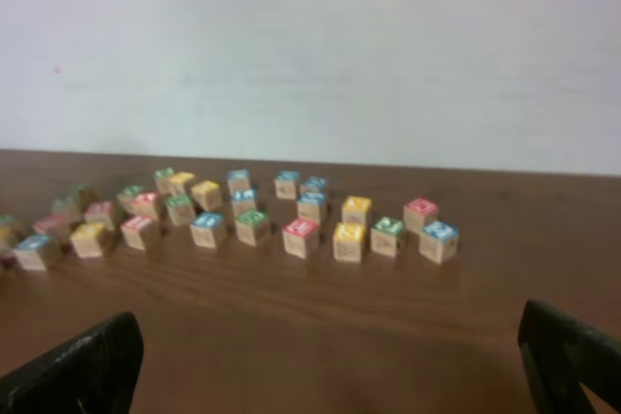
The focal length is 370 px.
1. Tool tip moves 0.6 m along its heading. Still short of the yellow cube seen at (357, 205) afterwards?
No
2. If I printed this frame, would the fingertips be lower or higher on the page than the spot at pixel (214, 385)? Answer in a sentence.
In the frame, the fingertips appear higher than the spot at pixel (214, 385).
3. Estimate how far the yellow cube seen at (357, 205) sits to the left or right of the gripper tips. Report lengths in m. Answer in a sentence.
To line the gripper up with the yellow cube seen at (357, 205), it needs to move 0.041 m to the right.
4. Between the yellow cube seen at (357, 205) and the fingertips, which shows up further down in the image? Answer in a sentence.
The fingertips are further down in the image.
